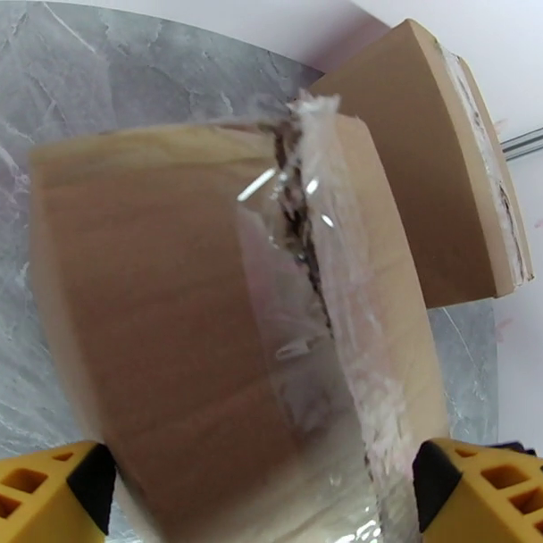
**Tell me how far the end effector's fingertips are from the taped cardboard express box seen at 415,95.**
Approx. 10.5 inches

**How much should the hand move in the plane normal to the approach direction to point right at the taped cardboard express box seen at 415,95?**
Right by 4.4 inches and up by 3.8 inches

